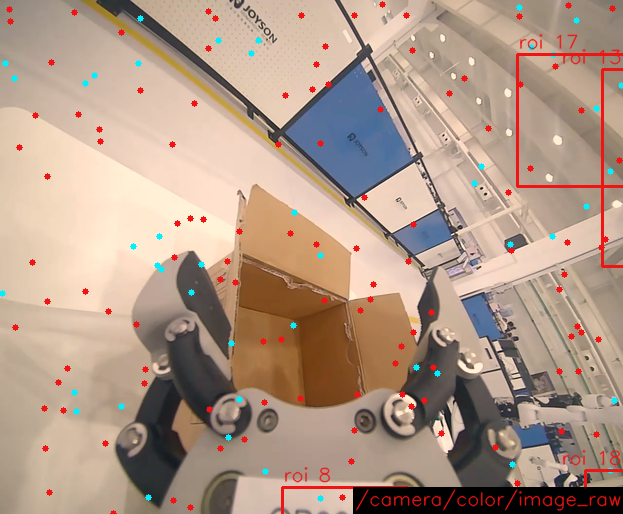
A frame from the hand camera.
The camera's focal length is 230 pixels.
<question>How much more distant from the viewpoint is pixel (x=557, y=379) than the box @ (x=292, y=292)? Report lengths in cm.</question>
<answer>541</answer>
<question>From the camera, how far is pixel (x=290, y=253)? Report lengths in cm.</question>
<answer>41</answer>
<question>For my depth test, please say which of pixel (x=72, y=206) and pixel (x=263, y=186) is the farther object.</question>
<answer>pixel (x=263, y=186)</answer>
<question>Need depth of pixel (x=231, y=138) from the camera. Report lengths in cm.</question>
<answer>181</answer>
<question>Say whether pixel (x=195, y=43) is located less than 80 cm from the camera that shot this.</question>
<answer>nope</answer>
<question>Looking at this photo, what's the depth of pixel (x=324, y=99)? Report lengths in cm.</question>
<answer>209</answer>
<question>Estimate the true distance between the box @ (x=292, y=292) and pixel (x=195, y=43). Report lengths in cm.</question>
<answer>213</answer>
